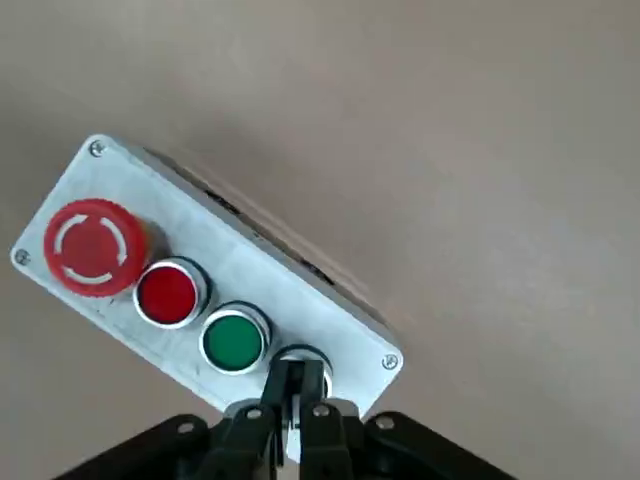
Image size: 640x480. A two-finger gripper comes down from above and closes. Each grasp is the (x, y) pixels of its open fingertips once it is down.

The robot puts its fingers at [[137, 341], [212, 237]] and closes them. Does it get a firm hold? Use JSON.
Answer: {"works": true}

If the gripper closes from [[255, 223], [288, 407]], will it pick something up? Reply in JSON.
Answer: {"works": false, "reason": "slips"}

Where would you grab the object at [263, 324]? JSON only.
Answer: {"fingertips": [[132, 330], [207, 240]]}

